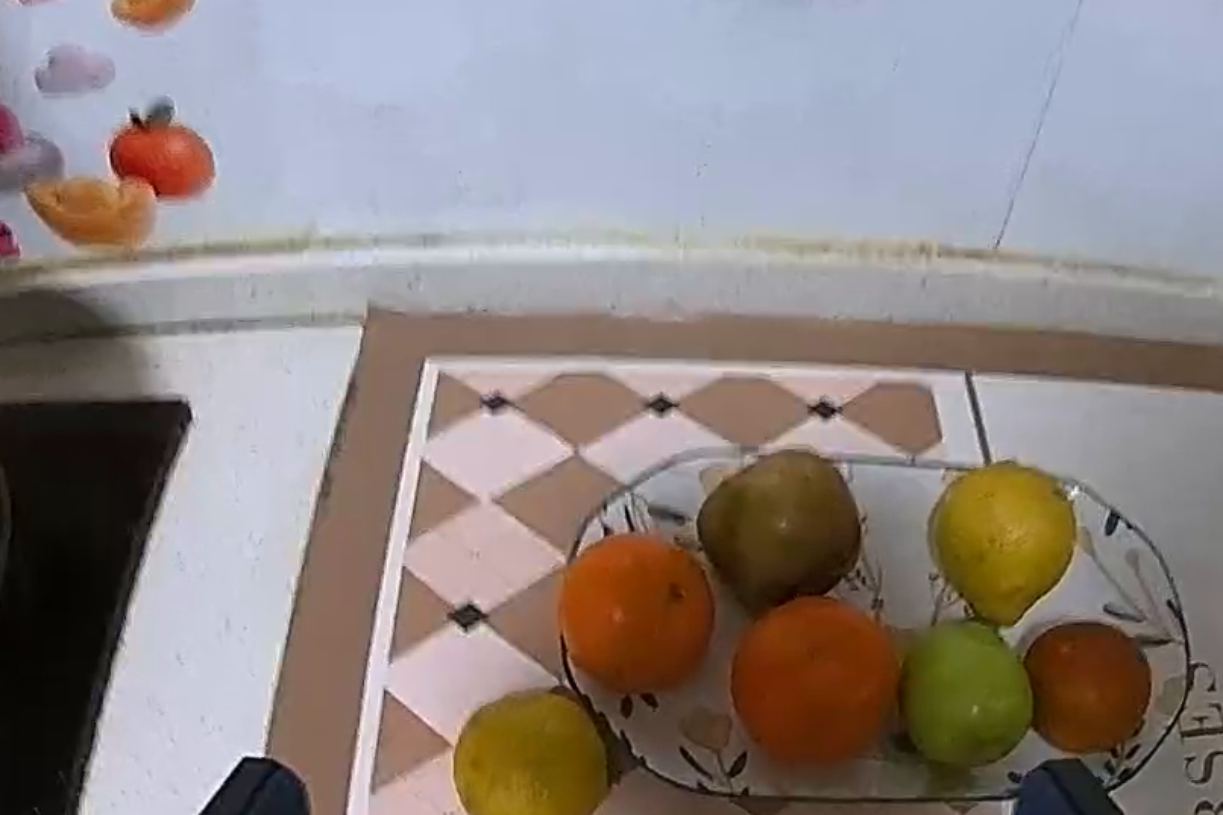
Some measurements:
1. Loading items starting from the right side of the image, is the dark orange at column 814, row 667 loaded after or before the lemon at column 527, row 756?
before
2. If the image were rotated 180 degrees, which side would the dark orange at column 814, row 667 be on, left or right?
left
